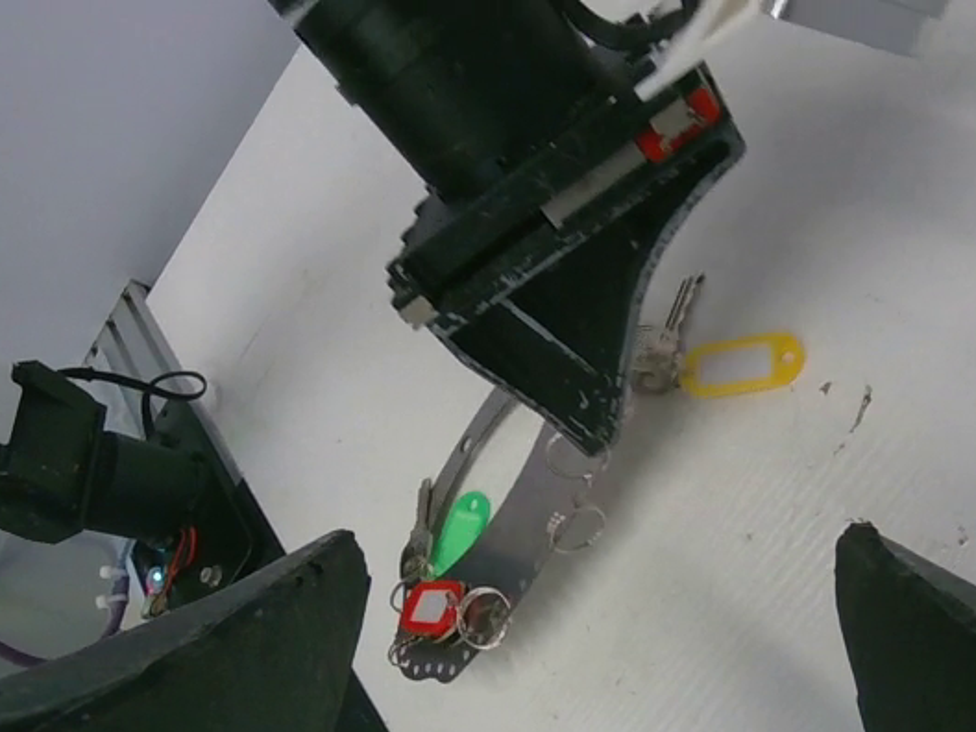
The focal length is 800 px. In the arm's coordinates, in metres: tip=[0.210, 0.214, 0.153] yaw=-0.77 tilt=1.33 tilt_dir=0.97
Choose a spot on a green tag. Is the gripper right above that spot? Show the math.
Green tag: pixel (470, 509)
Spot straight below the gripper: (855, 642)
Offset right in the picture ~ -0.171 m
Offset up in the picture ~ 0.078 m
Picture right, in the arm's axes = (cos(yaw), sin(yaw)) = (cos(-0.77), sin(-0.77)) = (0.718, -0.696)
Picture up, in the arm's axes = (-sin(yaw), cos(yaw)) = (0.696, 0.718)
Move = offset right * picture right + offset up * picture up = -0.171 * (0.718, -0.696) + 0.078 * (0.696, 0.718) = (-0.068, 0.175) m
New position = tip + move = (0.210, 0.214) + (-0.068, 0.175) = (0.142, 0.389) m
Distance to move = sqrt((-0.068)**2 + 0.175**2) = 0.188 m
Lined up (within 0.02 m)? 0.188 >= 0.02, so no
